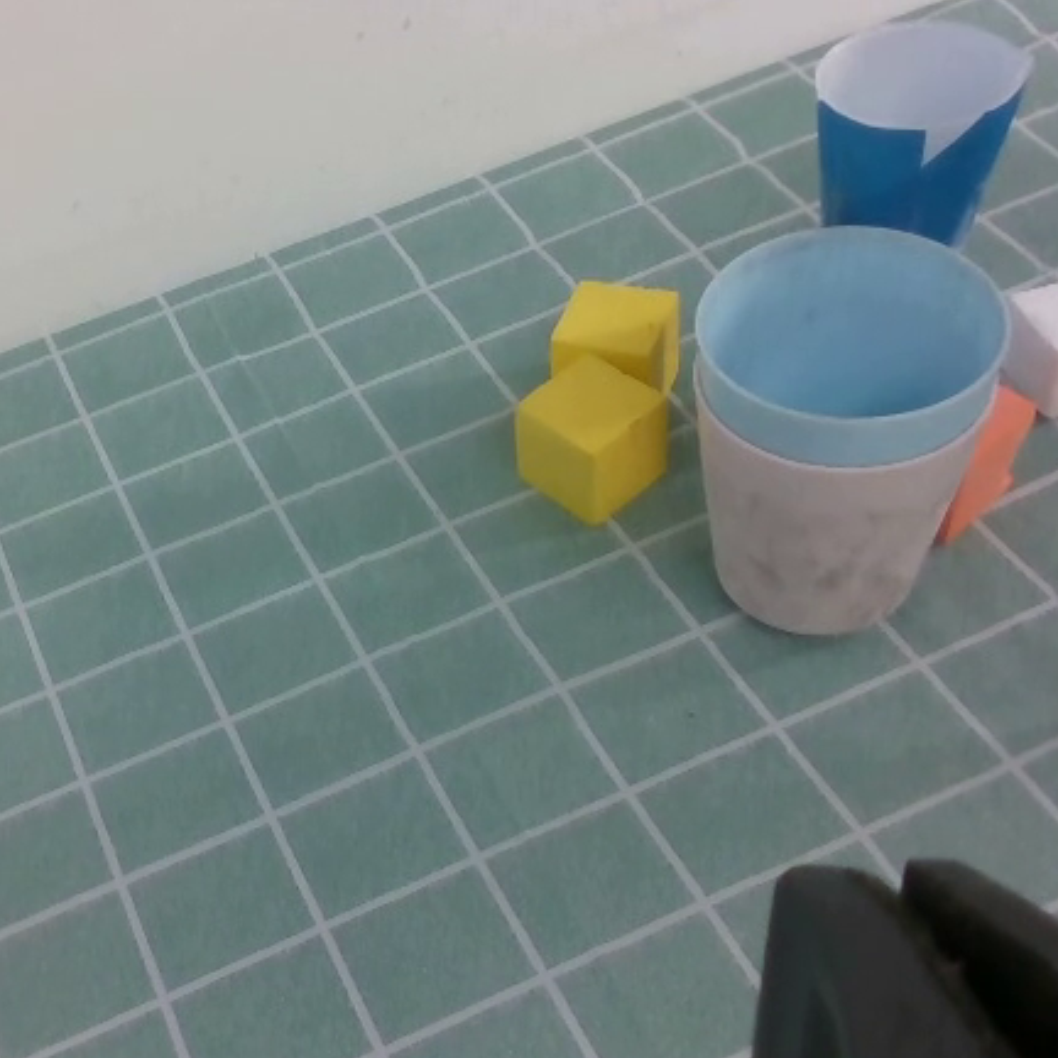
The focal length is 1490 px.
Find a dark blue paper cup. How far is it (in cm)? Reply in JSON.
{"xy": [919, 118], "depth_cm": 42.5}
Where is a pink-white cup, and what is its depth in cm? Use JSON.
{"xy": [811, 544], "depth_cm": 40.6}
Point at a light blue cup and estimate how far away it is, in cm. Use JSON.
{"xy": [848, 331], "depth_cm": 42.6}
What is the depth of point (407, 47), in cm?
59.8
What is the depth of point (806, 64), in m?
0.663
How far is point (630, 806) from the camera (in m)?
0.427
